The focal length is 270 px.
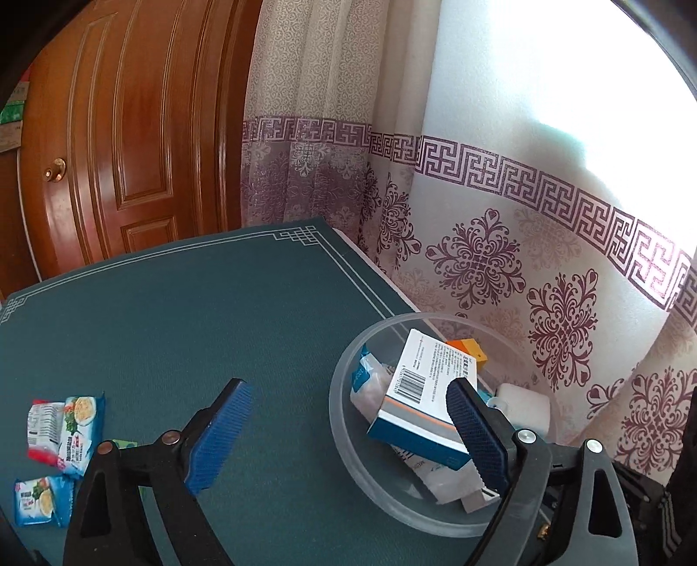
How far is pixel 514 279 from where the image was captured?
0.975 ft

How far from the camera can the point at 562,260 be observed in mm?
226

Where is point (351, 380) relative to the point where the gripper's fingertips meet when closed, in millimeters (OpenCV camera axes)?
(1, 25, 79)

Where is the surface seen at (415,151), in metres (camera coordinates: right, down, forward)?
(0.096, -0.231, 0.345)

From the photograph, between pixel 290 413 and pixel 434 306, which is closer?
pixel 290 413

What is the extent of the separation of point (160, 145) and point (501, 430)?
0.884 metres

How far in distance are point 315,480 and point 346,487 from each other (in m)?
0.023

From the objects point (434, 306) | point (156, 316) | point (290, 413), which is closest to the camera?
point (290, 413)

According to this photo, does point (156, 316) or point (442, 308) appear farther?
point (442, 308)

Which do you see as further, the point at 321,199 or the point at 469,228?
the point at 321,199

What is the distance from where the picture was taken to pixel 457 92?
215 millimetres

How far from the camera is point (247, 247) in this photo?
41.2cm

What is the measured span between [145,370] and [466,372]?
0.297 meters

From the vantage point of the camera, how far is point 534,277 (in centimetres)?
26.7

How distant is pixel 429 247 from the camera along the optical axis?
32.7 cm

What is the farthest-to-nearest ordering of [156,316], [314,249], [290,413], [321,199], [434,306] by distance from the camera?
[321,199], [314,249], [434,306], [156,316], [290,413]

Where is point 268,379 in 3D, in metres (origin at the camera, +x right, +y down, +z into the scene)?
(-0.076, 0.069, 0.235)

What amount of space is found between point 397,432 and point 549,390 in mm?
201

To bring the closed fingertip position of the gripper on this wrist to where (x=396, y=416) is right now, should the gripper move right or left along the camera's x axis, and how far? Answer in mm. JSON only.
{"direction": "right", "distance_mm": 25}

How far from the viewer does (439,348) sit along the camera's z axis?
199 millimetres

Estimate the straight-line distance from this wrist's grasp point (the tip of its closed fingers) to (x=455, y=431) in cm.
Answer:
7.3

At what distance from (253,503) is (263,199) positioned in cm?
46.5

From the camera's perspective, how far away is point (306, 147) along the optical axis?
410 millimetres

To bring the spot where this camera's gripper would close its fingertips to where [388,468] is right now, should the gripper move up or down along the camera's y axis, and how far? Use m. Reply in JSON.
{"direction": "down", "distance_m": 0.090}

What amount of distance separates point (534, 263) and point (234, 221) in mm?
817

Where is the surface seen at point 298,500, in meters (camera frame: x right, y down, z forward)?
(-0.038, 0.140, 0.154)

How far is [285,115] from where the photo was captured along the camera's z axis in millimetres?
364
